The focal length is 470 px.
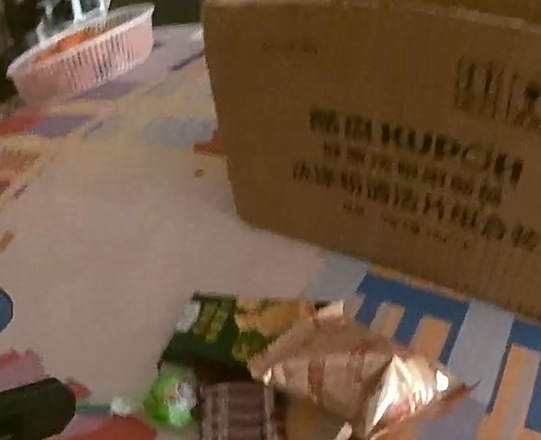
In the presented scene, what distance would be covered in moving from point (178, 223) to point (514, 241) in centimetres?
22.8

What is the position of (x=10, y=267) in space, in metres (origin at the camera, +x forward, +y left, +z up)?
(0.353, 0.222, -0.022)

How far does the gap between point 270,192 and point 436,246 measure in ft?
0.34

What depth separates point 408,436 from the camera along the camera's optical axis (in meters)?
0.18

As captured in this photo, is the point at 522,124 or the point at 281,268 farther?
the point at 281,268

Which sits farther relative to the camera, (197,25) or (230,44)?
(197,25)

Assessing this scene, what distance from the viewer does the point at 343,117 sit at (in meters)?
0.22

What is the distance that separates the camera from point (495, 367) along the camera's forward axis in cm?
20.0

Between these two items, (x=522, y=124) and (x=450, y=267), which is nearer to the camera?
(x=522, y=124)

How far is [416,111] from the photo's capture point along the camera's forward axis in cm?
19.0

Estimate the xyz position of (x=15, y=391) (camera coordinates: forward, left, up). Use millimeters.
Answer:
(118, 79, -42)

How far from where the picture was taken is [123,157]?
447 mm

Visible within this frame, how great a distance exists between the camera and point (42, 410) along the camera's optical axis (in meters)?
0.12

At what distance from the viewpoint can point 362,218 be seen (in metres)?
0.25

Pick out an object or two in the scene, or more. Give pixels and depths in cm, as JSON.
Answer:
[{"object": "green packet", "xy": [226, 329], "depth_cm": 23.2}, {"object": "gold foil bag", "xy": [362, 375], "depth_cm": 17.2}, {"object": "striped brown bar", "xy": [241, 435], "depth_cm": 19.1}, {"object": "open cardboard box", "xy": [453, 132], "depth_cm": 18.5}, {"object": "green lollipop", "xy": [173, 394], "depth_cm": 20.1}]

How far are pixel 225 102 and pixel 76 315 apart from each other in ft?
0.53

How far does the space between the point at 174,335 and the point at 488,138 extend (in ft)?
0.57

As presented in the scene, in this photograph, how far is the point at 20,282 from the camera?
333mm
